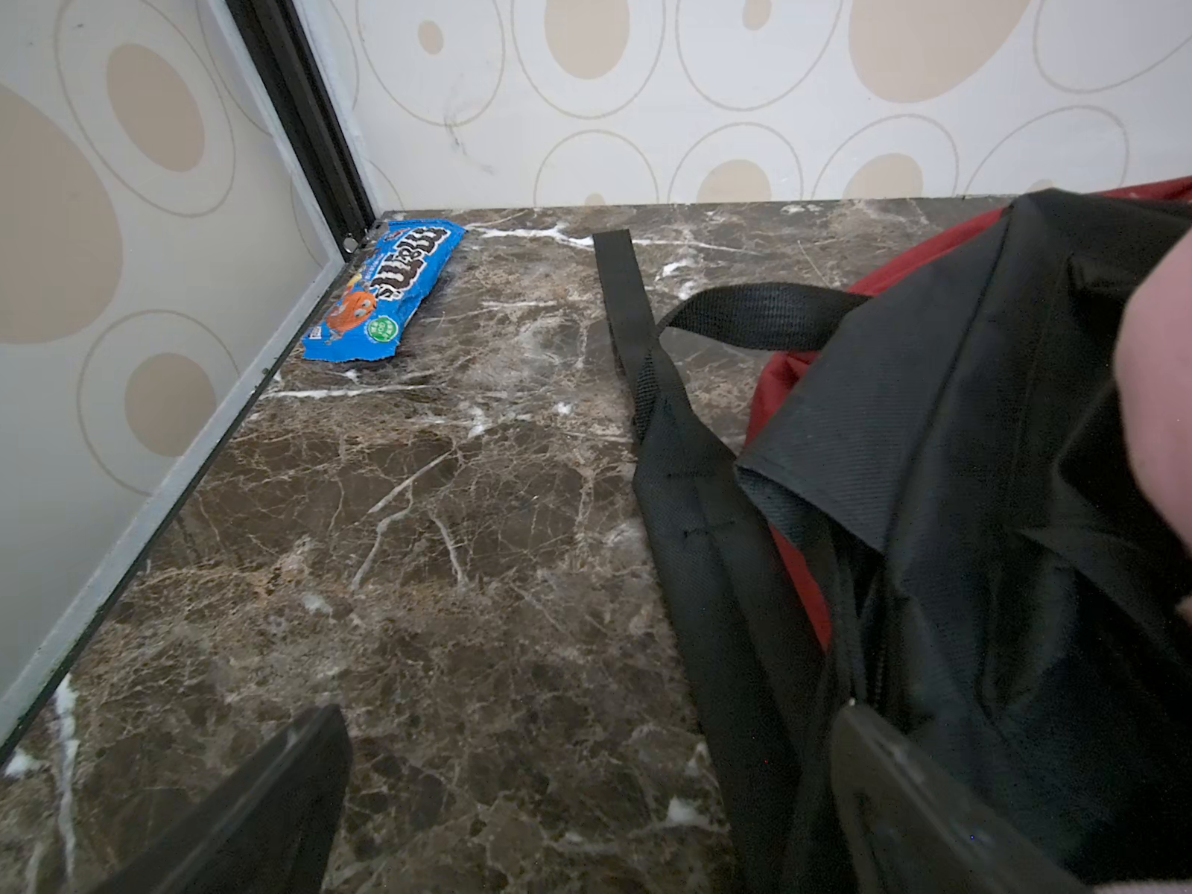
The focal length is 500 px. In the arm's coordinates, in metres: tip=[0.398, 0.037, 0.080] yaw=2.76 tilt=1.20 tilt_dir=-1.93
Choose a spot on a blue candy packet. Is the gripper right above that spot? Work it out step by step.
Blue candy packet: pixel (360, 330)
Where the gripper would land: (606, 799)
Error right in the picture ≈ -0.131 m
Error up in the picture ≈ 0.207 m
Picture right, in the arm's axes = (cos(yaw), sin(yaw)) = (cos(2.76), sin(2.76)) = (-0.928, 0.372)
Picture up, in the arm's axes = (-sin(yaw), cos(yaw)) = (-0.372, -0.928)
Move = error right · picture right + error up · picture up = -0.131 · (-0.928, 0.372) + 0.207 · (-0.372, -0.928) = (0.045, -0.241) m
Target = tip + move = (0.398, 0.037) + (0.045, -0.241) = (0.443, -0.204) m
Length of the move = √(0.045² + (-0.241)²) = 0.245 m
Lined up (within 0.02 m)? 0.245 ≥ 0.02, so no
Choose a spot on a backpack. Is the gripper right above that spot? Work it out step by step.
Backpack: pixel (930, 526)
Where the gripper would land: (606, 799)
Error right in the picture ≈ 0.090 m
Error up in the picture ≈ 0.046 m
Picture right, in the arm's axes = (cos(yaw), sin(yaw)) = (cos(2.76), sin(2.76)) = (-0.928, 0.372)
Picture up, in the arm's axes = (-sin(yaw), cos(yaw)) = (-0.372, -0.928)
Move = error right · picture right + error up · picture up = 0.090 · (-0.928, 0.372) + 0.046 · (-0.372, -0.928) = (-0.101, -0.009) m
Target = tip + move = (0.398, 0.037) + (-0.101, -0.009) = (0.297, 0.028) m
Length of the move = √((-0.101)² + (-0.009)²) = 0.101 m
Lined up (within 0.02 m)? 0.101 ≥ 0.02, so no
